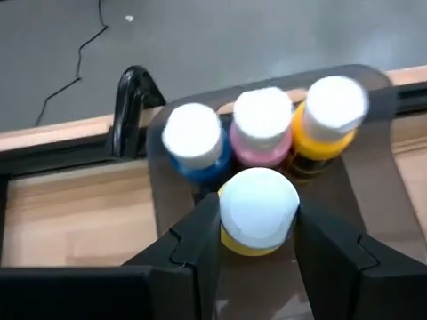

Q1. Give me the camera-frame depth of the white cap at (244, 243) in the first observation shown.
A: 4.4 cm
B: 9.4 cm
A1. B

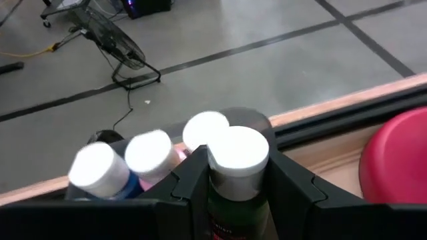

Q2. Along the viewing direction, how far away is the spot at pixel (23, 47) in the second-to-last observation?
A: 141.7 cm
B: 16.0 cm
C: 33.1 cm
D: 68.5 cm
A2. A

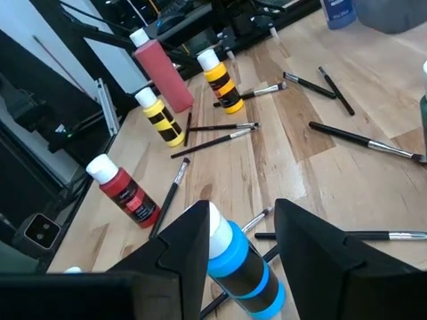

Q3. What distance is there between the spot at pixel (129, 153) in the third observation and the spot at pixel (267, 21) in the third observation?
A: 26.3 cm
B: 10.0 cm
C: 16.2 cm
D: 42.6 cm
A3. D

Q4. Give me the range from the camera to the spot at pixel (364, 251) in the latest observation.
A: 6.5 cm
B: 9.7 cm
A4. A

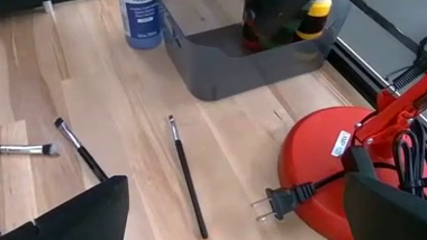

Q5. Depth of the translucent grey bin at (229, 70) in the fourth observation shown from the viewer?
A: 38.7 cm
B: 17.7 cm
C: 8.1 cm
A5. A

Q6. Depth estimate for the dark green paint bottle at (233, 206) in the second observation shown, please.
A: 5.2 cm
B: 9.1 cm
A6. B

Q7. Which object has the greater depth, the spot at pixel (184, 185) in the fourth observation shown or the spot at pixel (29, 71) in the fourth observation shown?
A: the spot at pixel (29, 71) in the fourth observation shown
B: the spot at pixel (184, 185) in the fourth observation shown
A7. A

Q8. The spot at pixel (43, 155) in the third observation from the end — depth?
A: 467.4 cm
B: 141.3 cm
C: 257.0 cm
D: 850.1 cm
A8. B

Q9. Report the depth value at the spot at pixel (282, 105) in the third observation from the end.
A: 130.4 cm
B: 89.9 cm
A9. A

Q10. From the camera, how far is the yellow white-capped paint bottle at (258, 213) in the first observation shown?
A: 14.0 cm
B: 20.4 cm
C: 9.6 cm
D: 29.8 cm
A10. C

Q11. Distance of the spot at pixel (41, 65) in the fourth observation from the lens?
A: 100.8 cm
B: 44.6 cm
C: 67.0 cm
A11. B

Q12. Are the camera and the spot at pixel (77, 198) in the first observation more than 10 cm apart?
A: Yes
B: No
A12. A

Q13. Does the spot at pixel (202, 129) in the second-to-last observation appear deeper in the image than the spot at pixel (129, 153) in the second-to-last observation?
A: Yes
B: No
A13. B

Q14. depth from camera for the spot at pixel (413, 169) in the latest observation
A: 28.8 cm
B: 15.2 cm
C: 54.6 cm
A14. A

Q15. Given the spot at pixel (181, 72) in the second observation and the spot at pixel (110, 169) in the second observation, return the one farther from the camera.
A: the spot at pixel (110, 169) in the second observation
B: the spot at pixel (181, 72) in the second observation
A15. B

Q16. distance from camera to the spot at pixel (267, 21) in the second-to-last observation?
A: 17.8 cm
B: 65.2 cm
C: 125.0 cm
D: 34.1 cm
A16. B

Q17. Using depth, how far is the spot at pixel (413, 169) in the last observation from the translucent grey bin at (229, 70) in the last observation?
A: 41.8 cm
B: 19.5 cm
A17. B

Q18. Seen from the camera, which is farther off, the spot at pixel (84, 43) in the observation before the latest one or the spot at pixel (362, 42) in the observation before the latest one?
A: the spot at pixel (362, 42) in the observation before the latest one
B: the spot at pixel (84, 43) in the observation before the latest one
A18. B

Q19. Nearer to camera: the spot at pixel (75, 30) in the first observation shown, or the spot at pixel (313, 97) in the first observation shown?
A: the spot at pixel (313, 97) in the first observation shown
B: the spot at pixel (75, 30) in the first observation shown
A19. A

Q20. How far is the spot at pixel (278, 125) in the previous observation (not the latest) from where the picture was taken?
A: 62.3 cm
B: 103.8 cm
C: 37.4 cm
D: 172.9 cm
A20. C

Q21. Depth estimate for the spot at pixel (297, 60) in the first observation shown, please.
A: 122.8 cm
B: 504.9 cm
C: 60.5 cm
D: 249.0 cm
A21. A

